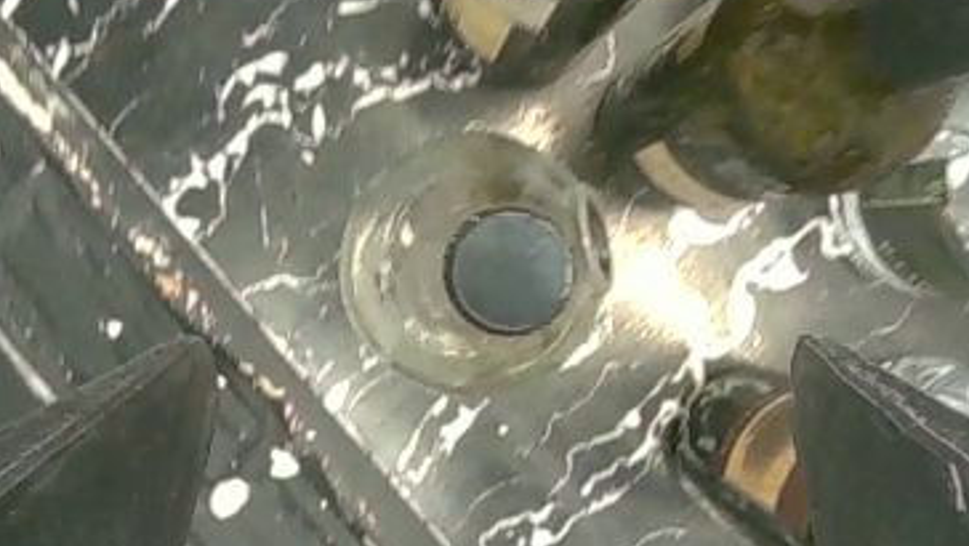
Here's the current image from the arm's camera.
<question>If one person said the wine bottle @ x=813, y=83 is left of the black cap @ x=512, y=257 and another said the black cap @ x=512, y=257 is left of the wine bottle @ x=813, y=83, which claim would be right, the second claim or the first claim?</question>
<answer>the second claim</answer>
<question>If a detector's box slid from the wine bottle @ x=813, y=83 onto the black cap @ x=512, y=257 by mistake, did it slide right or left?</question>
<answer>left</answer>
<question>Measuring in pixels up from the bottom edge of the photo, is the wine bottle @ x=813, y=83 at a greater height than the black cap @ x=512, y=257?</question>
<answer>yes</answer>
